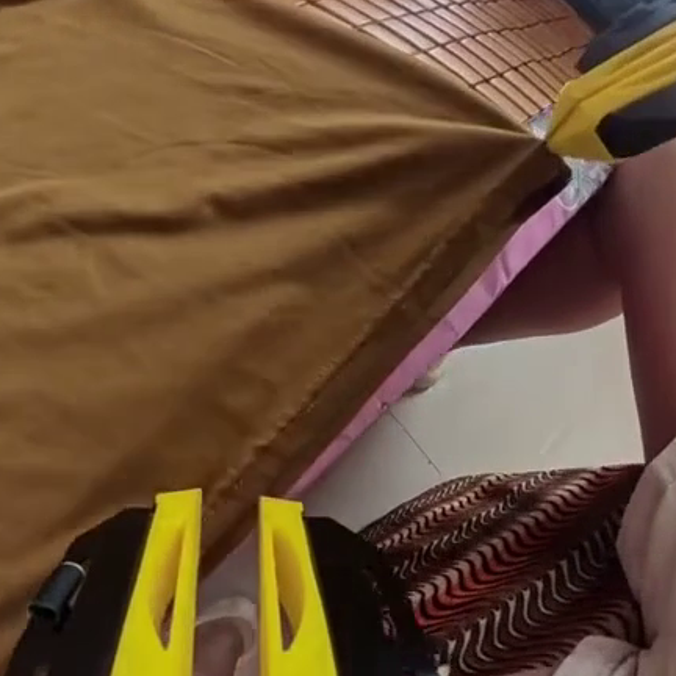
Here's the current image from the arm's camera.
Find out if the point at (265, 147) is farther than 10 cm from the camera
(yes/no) yes
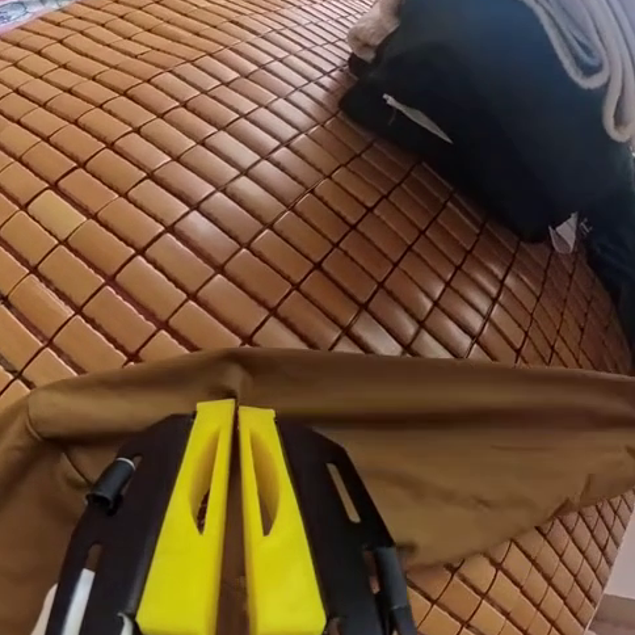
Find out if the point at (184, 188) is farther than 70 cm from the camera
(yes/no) no
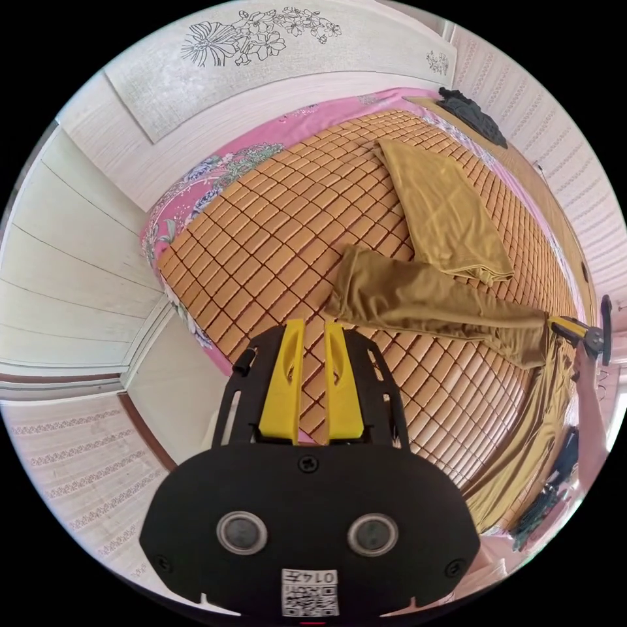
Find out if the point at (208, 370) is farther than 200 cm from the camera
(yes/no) no
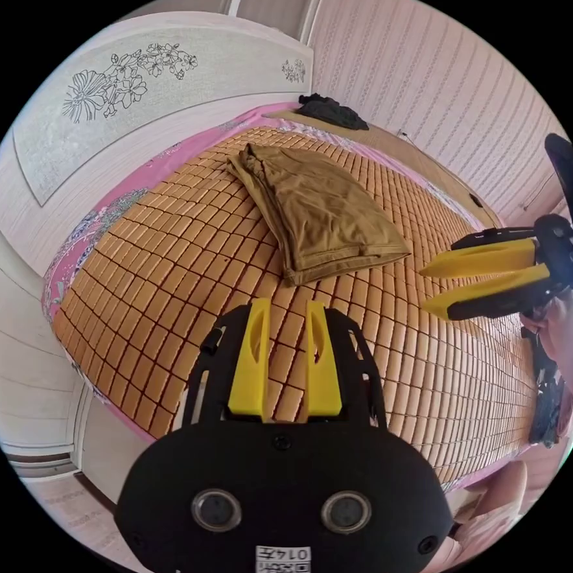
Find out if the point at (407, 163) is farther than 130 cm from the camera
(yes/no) no
